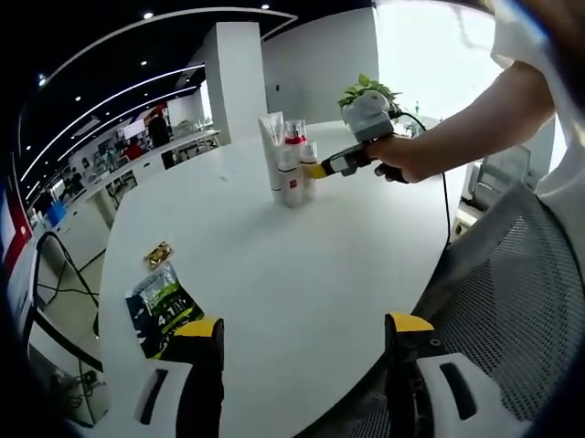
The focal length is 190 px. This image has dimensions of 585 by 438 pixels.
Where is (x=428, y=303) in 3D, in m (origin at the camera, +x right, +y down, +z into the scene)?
(0.157, 0.091, 0.190)

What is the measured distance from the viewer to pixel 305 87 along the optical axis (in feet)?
8.02

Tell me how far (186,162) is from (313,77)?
2577 millimetres

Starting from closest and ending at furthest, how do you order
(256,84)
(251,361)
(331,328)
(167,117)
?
1. (251,361)
2. (331,328)
3. (256,84)
4. (167,117)

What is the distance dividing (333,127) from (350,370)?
1.35 metres

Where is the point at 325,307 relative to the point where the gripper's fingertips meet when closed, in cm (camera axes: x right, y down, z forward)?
(3.1, 3.9, 8.5)

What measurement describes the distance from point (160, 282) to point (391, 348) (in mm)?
320

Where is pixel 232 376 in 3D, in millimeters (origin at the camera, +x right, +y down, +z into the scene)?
(-70, 149, 146)

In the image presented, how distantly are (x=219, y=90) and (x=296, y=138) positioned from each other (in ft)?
8.62

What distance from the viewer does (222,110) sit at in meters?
2.16

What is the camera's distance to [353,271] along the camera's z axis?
0.812 ft

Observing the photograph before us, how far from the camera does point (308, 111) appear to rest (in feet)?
8.83

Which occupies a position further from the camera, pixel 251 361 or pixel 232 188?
pixel 232 188

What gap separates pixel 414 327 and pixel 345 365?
0.354 ft

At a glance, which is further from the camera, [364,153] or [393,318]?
[364,153]

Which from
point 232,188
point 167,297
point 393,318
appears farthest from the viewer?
point 232,188

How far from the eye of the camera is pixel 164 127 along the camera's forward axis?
2.76m

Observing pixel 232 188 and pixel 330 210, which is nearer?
pixel 330 210

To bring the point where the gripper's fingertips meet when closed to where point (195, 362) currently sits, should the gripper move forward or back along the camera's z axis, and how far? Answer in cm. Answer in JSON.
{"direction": "back", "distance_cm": 6.4}

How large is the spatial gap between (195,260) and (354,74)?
2.82 meters

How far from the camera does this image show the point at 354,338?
0.577 ft

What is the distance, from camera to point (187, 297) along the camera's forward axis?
0.22m

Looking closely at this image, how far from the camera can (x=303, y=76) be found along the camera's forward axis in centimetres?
233.5

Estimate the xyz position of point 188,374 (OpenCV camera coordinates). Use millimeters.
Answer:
(-45, 58, 51)

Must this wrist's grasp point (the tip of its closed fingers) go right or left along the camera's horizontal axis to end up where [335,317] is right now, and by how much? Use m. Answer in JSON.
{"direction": "right", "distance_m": 0.041}

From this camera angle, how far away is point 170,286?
23.8cm

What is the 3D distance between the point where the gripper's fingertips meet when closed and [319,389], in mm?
102
